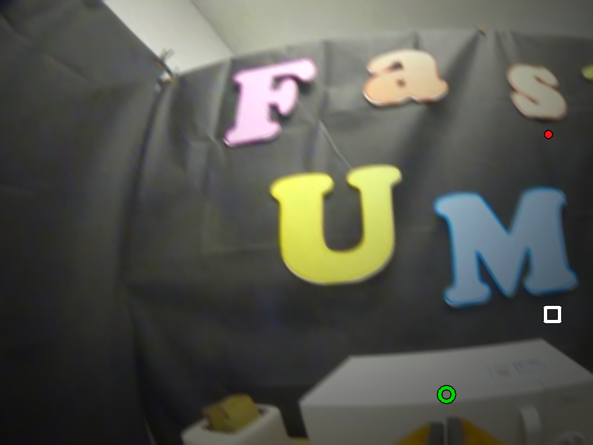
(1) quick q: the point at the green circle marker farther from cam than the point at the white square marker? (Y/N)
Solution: N
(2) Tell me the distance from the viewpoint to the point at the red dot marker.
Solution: 846 millimetres, roughly.
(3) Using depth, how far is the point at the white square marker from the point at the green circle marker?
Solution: I'd say 533 millimetres.
